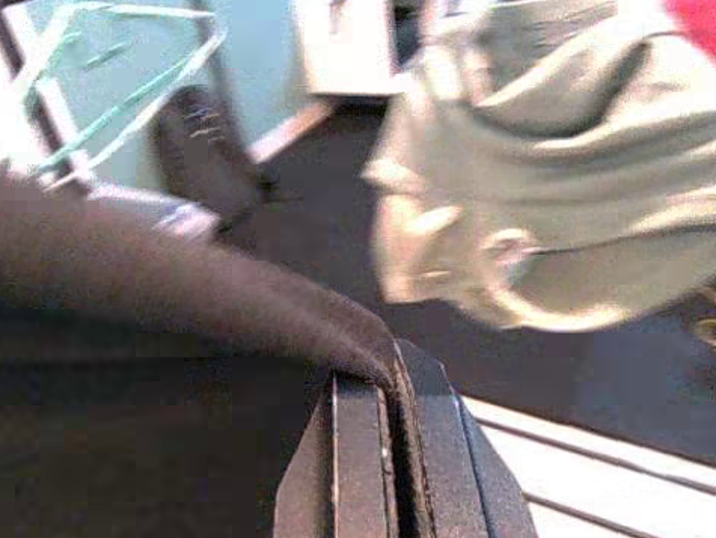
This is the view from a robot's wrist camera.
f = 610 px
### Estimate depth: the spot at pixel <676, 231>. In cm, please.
Approx. 34.6 cm.

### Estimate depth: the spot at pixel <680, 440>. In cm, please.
Approx. 97.4 cm.

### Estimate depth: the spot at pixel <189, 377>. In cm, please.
Approx. 9.5 cm.

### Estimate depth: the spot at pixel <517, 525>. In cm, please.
Approx. 6.4 cm.

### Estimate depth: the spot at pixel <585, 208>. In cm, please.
Approx. 37.9 cm.

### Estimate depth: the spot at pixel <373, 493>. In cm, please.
Approx. 6.6 cm.

